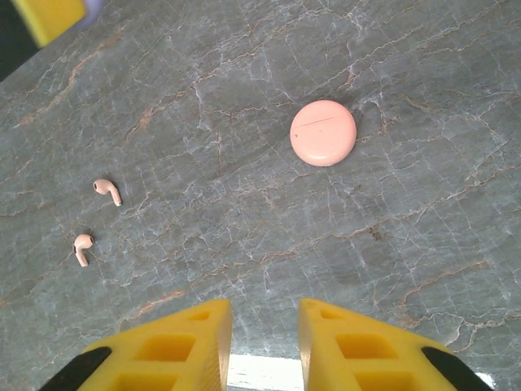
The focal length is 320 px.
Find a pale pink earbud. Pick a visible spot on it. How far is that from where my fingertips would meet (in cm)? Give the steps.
Where the fingertips would meet: at (265, 312), depth ≈ 9.3 cm
Pale pink earbud: at (103, 186), depth ≈ 30.8 cm
Forward = object depth − fingertip depth = 30.8 − 9.3 = 21.5 cm
Right of the fingertips ≈ -15.6 cm
Down from the fingertips ≈ -4.1 cm
Straight-line distance = √(forward² + right² + down²) = √(21.5² + (-15.6)² + (-4.1)²) = 26.9 cm
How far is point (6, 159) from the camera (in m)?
0.371
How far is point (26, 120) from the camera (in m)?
0.364
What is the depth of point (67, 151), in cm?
34.1
